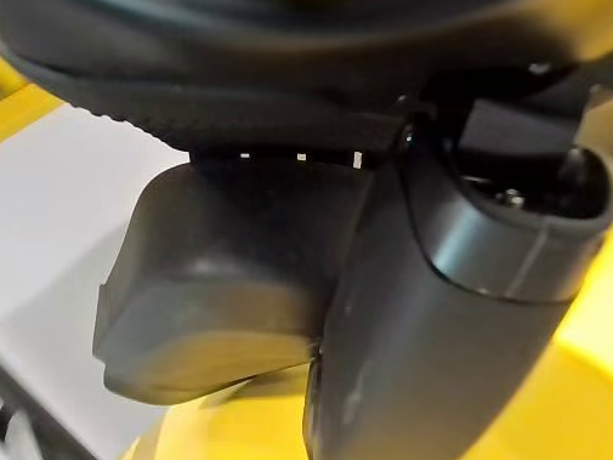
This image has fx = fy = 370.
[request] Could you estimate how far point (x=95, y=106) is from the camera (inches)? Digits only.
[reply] 2.4
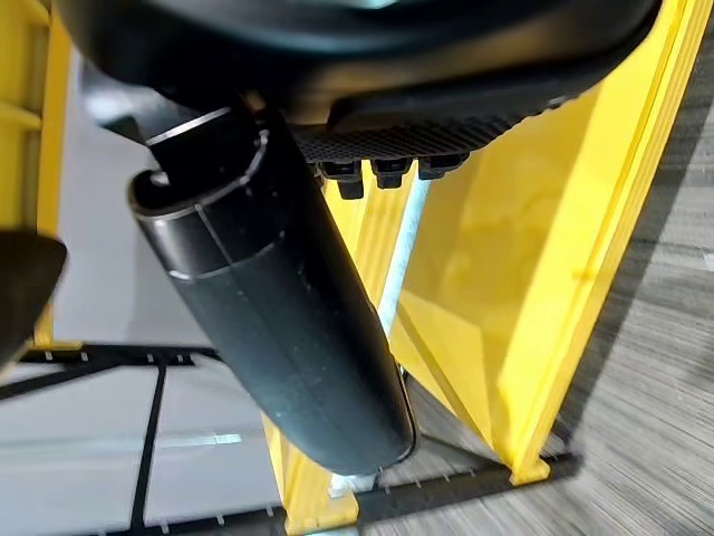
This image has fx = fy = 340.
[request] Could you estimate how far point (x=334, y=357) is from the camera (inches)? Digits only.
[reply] 2.6
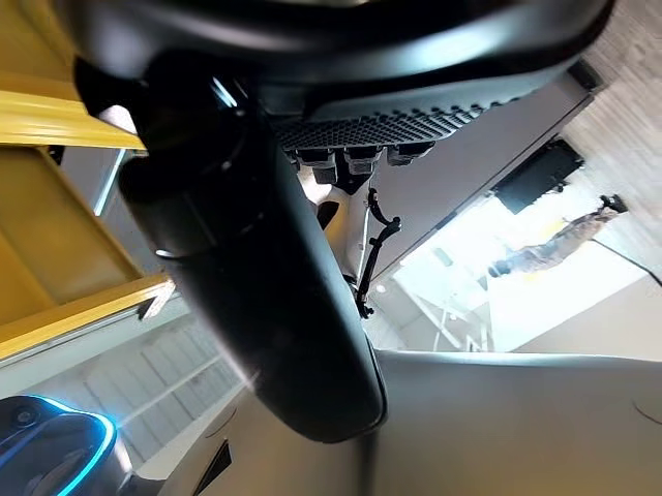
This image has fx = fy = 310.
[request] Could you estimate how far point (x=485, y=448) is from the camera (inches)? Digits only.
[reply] 3.8
